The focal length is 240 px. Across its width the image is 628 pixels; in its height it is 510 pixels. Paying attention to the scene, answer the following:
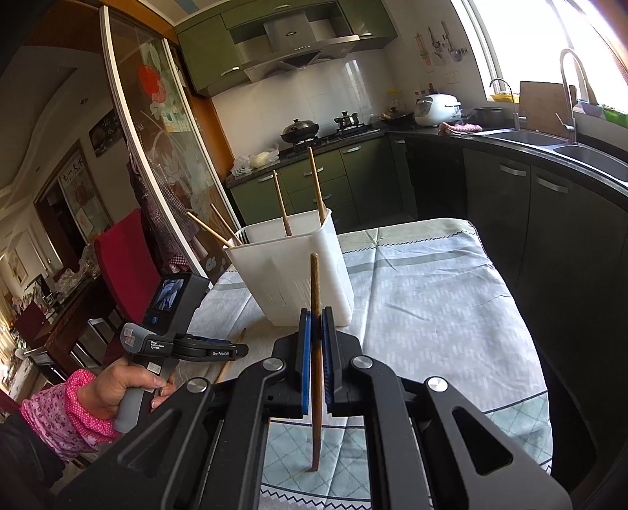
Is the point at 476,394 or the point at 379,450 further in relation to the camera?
the point at 476,394

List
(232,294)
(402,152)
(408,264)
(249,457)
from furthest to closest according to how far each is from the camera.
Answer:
(402,152) > (232,294) > (408,264) > (249,457)

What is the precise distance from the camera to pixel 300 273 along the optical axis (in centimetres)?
29.1

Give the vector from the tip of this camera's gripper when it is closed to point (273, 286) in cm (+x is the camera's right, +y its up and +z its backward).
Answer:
(-5.3, -0.1, -19.1)

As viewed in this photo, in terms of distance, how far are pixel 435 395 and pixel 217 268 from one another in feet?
4.269

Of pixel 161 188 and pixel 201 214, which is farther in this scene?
pixel 201 214

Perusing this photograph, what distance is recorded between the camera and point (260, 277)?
315mm

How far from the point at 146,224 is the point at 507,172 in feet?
5.654

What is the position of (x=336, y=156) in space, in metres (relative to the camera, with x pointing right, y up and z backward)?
(0.184, 0.757, -1.669)

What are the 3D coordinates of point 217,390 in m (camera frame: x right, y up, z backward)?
(-0.031, -0.042, -0.065)

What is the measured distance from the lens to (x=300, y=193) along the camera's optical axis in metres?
1.790

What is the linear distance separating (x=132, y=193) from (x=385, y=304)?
2.880 meters

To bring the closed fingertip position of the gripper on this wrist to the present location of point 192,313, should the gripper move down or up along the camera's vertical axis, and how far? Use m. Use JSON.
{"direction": "down", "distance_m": 0.026}

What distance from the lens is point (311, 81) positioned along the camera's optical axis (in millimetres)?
1792

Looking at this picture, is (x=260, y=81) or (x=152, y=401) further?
(x=260, y=81)

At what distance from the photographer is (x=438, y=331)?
27.0cm

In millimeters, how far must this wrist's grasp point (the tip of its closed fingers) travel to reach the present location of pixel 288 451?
190

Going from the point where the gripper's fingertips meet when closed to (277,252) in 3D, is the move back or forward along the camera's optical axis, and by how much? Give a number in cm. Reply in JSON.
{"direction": "forward", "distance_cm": 15.0}

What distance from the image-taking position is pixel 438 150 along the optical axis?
3.368 feet

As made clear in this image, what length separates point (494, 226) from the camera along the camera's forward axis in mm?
812

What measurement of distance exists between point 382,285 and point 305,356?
31.9 cm

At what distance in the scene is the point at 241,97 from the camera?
1804 mm

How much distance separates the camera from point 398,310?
12.75 inches

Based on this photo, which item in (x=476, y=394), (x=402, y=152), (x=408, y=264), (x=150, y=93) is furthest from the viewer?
(x=402, y=152)

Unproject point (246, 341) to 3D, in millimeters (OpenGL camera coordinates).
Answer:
(-108, -136, -372)

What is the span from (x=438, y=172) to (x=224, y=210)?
4.587 ft

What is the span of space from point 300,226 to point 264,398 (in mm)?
268
